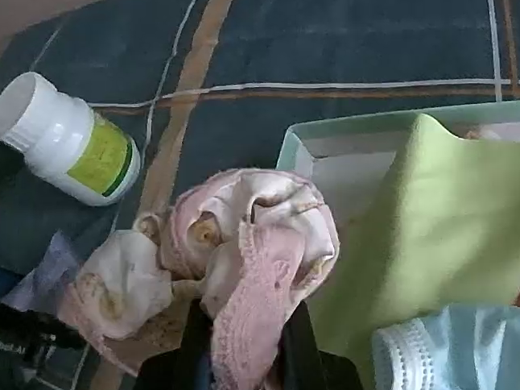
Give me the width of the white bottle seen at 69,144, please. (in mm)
56 millimeters.
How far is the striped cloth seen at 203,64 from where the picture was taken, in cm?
35.1 centimeters.
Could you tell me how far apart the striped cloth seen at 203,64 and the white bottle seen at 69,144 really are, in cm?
11.5 centimeters.
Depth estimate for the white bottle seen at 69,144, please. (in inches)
11.7 inches.
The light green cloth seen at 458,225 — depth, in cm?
18.0 centimeters.
